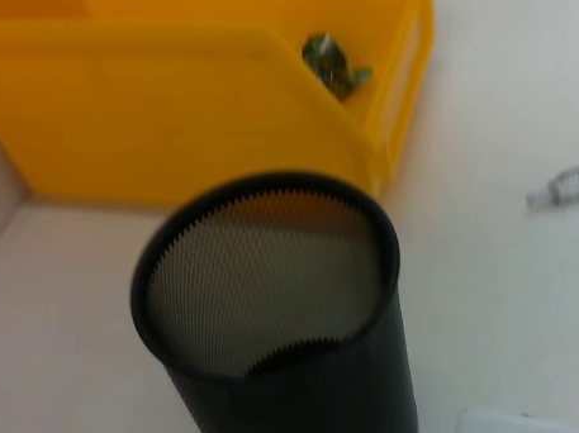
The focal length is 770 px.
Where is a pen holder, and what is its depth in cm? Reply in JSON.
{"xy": [267, 309], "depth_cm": 29.5}
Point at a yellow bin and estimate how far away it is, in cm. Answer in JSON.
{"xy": [141, 76], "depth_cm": 32.9}
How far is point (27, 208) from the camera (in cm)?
43.4
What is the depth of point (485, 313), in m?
0.329
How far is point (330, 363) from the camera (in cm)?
21.0
